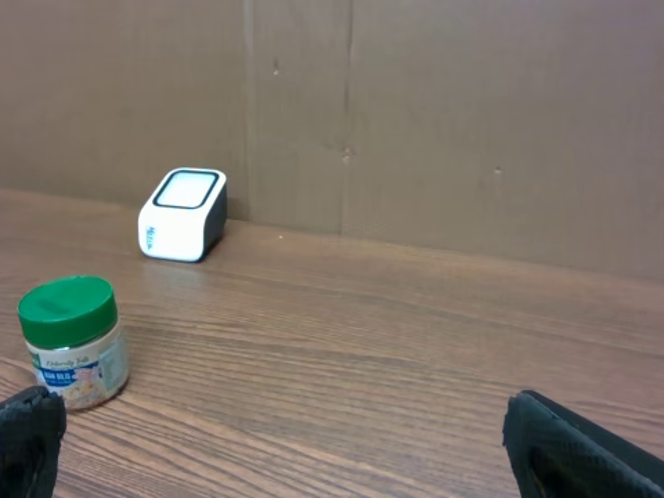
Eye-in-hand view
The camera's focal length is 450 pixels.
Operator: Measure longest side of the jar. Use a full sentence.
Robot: The overall length of the jar works out to 3.9 inches.
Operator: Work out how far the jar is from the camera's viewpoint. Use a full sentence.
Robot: The depth of the jar is 12.3 inches.
